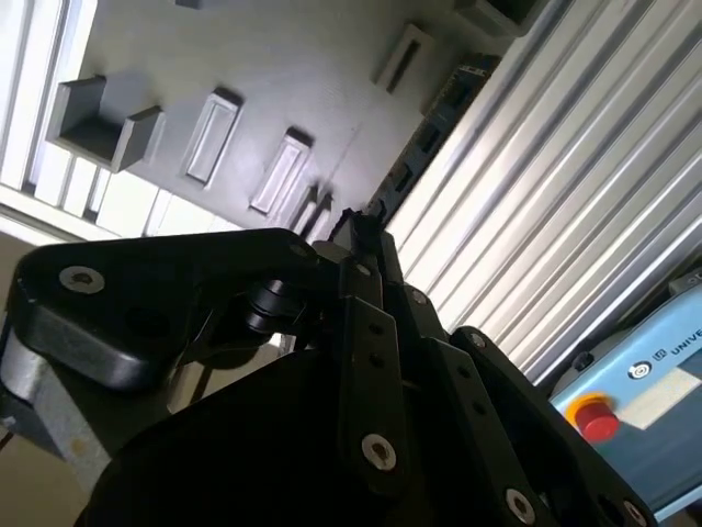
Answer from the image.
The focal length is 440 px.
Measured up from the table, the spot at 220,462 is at 23.4 centimetres.
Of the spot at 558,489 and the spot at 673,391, the spot at 558,489 is higher.
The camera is 27.4 centimetres above the table.
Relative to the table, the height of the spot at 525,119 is 0.0 centimetres.
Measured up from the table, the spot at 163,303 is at 21.0 centimetres.
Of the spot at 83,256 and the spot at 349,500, the spot at 349,500 is higher.
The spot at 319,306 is 18.3 centimetres above the table.
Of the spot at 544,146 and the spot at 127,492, the spot at 544,146 is lower.
